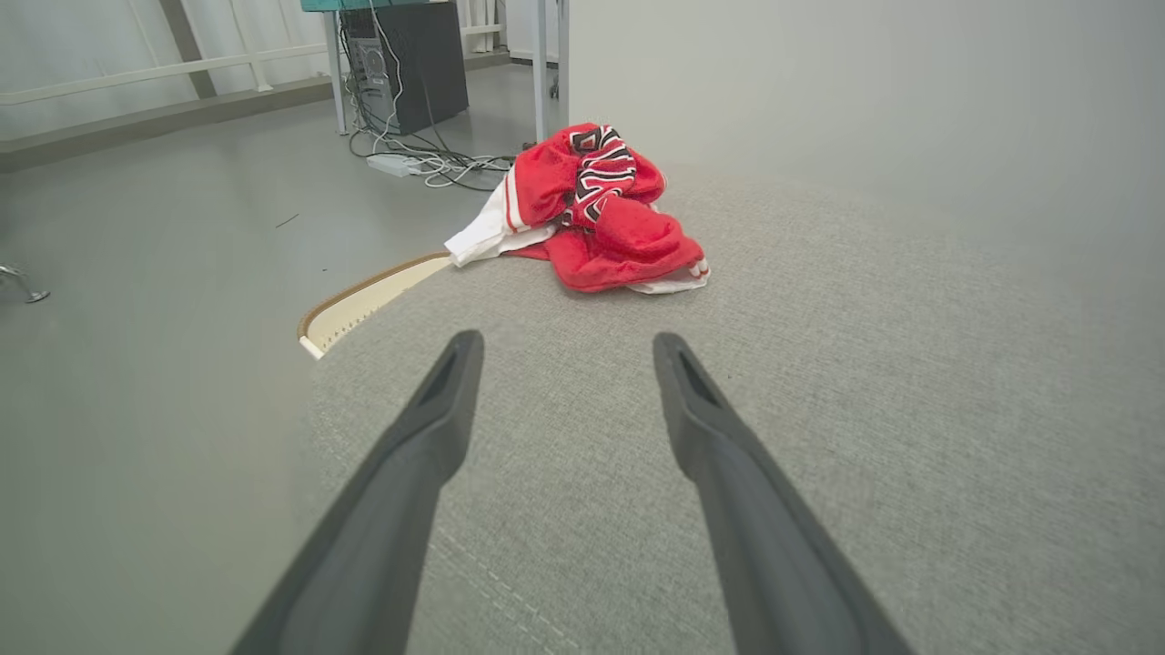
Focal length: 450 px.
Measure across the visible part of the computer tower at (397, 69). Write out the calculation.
Actual size ~ 41.9 cm
Edge pixels: (353, 75), (463, 62)
Apparent size = sqrt((463 - 353)**2 + (75 - 62)**2) = 111 px
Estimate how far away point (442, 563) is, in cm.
17.4
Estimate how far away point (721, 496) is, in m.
0.068
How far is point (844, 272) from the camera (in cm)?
29.4
